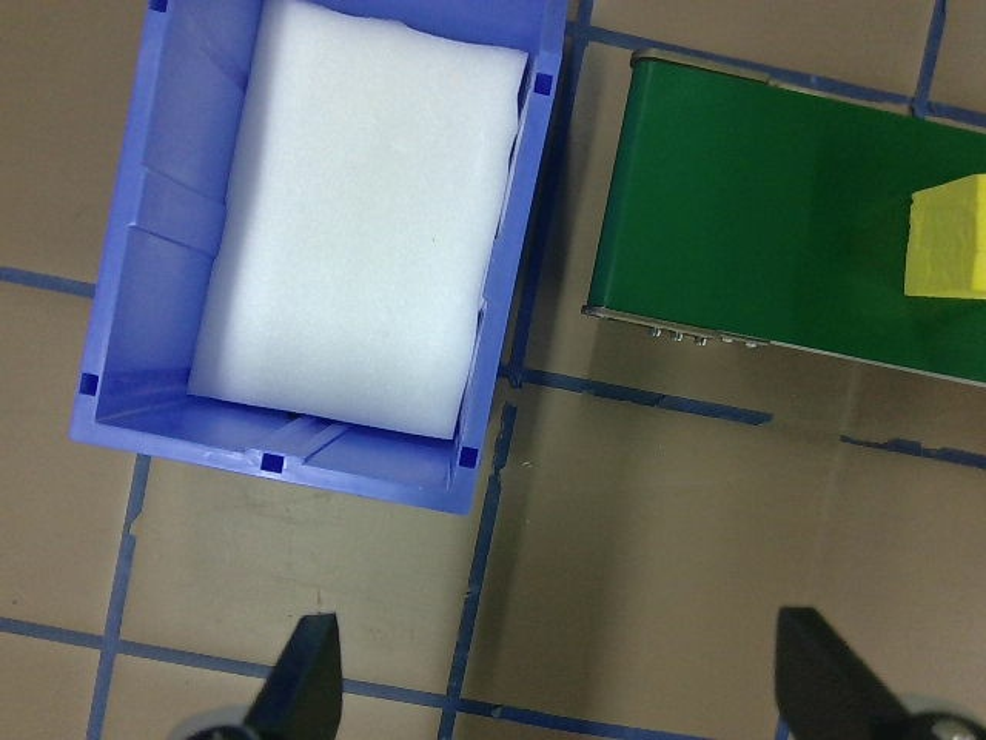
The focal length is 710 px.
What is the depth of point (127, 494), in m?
0.494
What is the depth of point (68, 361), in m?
0.488
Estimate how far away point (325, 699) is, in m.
0.129
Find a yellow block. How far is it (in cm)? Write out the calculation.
Location: (949, 238)
Edge pixels: (945, 184), (945, 298)
Apparent size = 298 - 184 = 114 px
True size ≈ 6.4 cm
Distance = focal length · true size / apparent size = 710 · 6.4 / 114 = 39.9 cm
